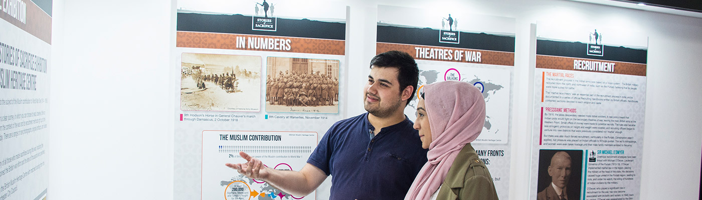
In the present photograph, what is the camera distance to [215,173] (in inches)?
103

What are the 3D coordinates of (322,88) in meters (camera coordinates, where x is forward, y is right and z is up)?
(2.71, -0.19, 0.08)

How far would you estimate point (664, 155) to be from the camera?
3.48m

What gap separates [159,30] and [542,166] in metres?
2.95

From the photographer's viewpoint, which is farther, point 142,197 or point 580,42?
point 580,42

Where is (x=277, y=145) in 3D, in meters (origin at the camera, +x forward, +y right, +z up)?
(2.68, -0.49, -0.30)

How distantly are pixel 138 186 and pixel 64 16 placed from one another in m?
1.12

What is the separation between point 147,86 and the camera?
253cm

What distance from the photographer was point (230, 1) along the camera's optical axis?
2.61m

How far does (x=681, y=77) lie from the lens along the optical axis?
11.5 ft

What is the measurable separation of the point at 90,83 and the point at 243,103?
914mm

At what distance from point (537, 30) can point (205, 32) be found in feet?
7.99

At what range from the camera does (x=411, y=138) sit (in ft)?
6.96

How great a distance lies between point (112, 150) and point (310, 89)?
128 centimetres

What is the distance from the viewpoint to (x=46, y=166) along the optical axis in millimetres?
2094

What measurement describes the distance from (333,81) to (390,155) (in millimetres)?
837

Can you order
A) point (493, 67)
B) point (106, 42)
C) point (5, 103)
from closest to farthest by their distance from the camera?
point (5, 103), point (106, 42), point (493, 67)

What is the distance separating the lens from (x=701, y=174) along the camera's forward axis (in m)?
3.55

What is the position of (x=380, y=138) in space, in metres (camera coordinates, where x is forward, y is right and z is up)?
(2.13, 0.15, -0.21)

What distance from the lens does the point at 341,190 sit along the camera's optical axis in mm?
2145

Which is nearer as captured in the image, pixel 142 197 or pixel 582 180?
pixel 142 197

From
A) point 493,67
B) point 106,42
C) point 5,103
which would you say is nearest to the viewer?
point 5,103

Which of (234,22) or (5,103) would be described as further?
(234,22)
